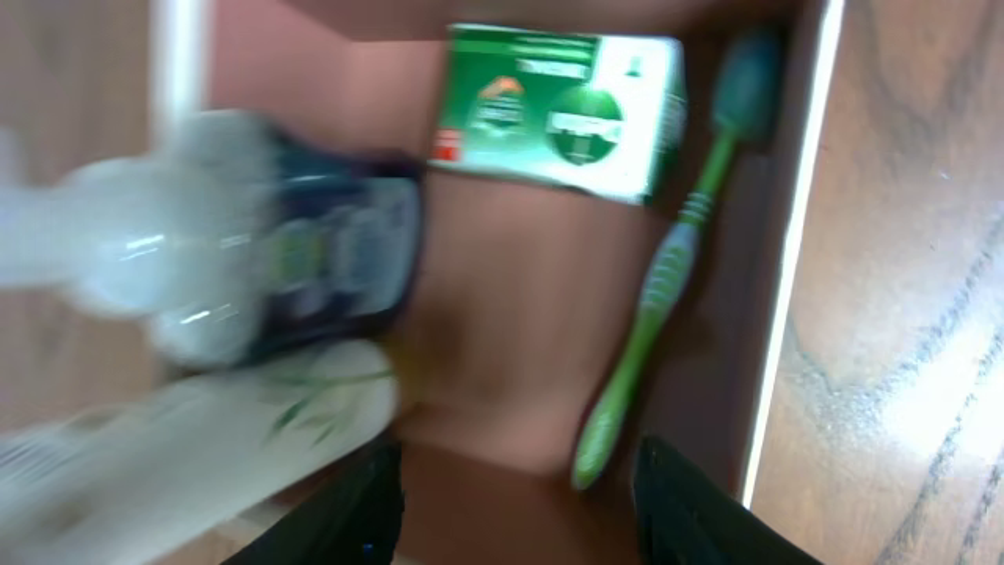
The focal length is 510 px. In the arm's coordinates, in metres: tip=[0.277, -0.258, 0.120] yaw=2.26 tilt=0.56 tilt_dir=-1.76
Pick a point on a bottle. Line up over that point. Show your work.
Bottle: pixel (236, 236)
Spot straight below the gripper: (614, 356)
Gap right in the image ≈ -0.086 m
Gap up in the image ≈ 0.045 m
Image right, in the arm's axes = (cos(yaw), sin(yaw)) = (cos(2.26), sin(2.26)) = (-0.636, 0.772)
Image up, in the arm's axes = (-sin(yaw), cos(yaw)) = (-0.772, -0.636)
Move = gap right × image right + gap up × image up = -0.086 × (-0.636, 0.772) + 0.045 × (-0.772, -0.636) = (0.020, -0.095) m
Target = tip + move = (0.277, -0.258) + (0.020, -0.095) = (0.297, -0.353) m
Distance to move = √(0.020² + (-0.095)²) = 0.097 m
Lined up to begin with (within 0.02 m)? 0.097 ≥ 0.02, so no
